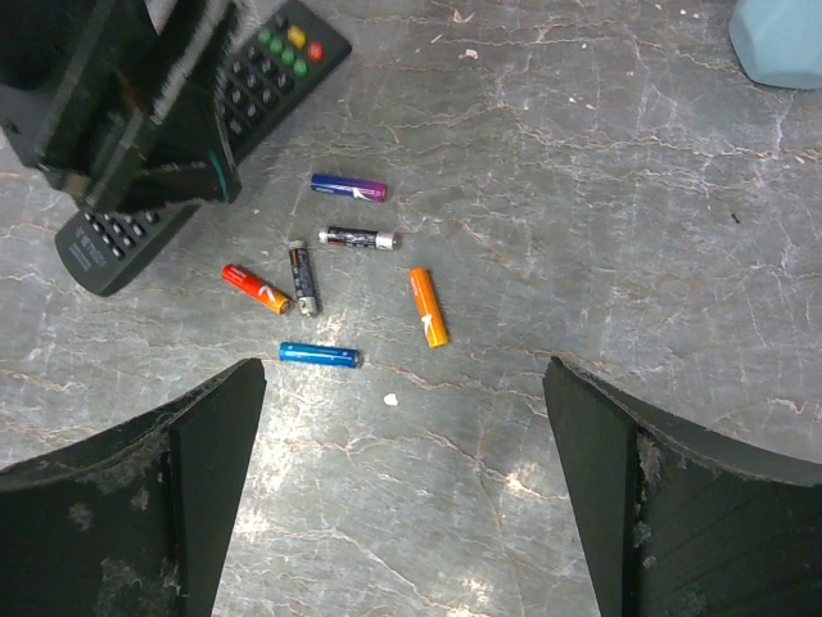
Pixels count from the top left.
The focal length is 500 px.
The gap from the gripper tips to the black remote control is around 19 cm.
